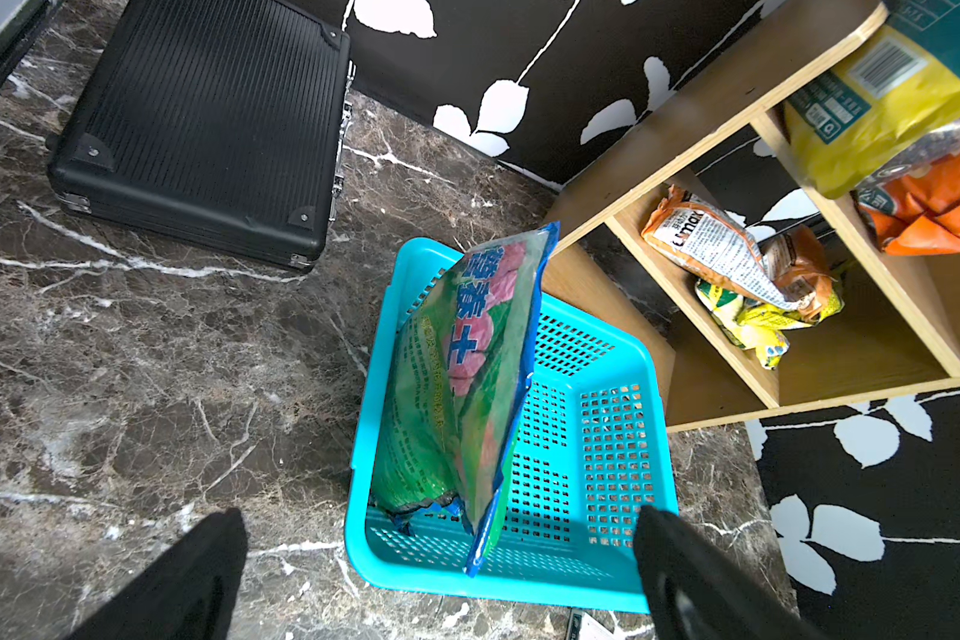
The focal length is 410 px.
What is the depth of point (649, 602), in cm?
9.4
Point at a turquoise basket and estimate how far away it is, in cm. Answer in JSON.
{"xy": [591, 451], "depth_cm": 50.4}
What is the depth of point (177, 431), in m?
0.315
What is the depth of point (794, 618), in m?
0.065
